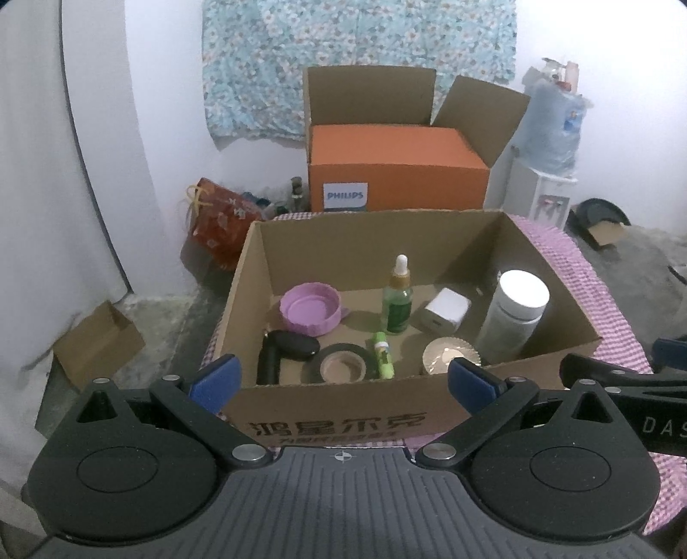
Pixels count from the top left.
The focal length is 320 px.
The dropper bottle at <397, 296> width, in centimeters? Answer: 3.0cm
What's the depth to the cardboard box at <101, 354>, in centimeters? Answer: 77.7cm
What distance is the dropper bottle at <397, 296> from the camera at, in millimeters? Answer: 332mm
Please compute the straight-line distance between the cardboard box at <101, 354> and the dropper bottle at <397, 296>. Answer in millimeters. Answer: 952mm
